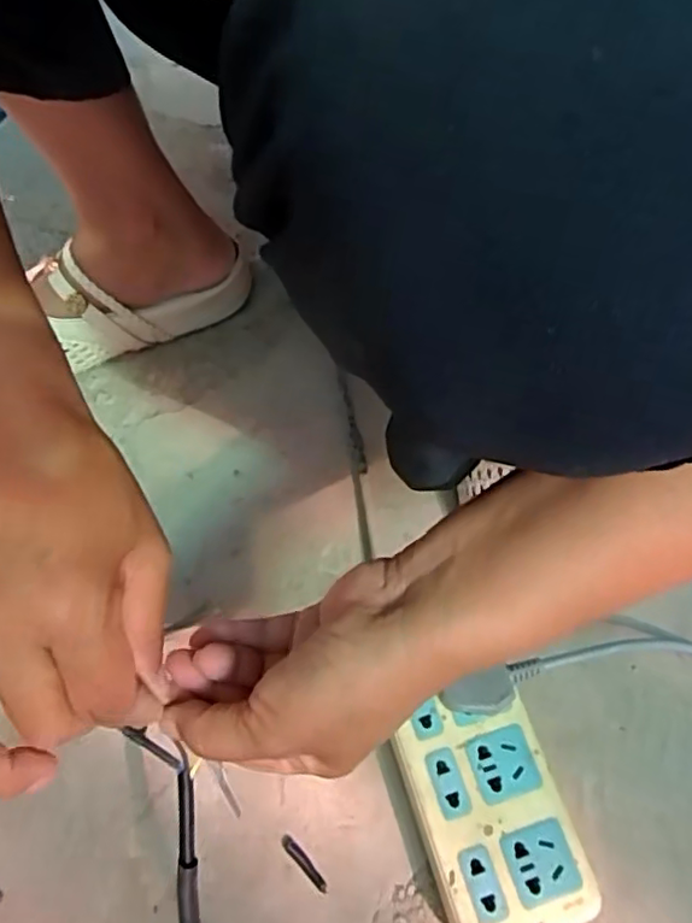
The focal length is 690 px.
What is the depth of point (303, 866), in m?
0.388
